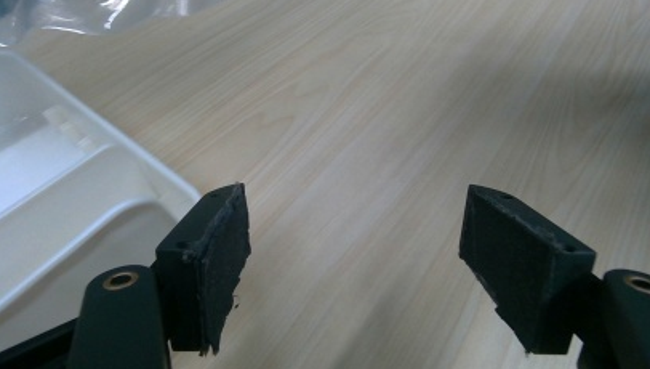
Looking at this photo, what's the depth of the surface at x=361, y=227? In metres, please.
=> Roughly 0.194 m from the viewpoint.
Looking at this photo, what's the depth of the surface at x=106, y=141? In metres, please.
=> Roughly 0.245 m from the viewpoint.
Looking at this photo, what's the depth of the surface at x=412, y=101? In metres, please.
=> Roughly 0.254 m from the viewpoint.
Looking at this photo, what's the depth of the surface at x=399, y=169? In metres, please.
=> Roughly 0.217 m from the viewpoint.
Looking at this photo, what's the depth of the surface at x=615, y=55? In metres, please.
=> Roughly 0.273 m from the viewpoint.
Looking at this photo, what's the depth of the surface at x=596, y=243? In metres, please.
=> Roughly 0.180 m from the viewpoint.
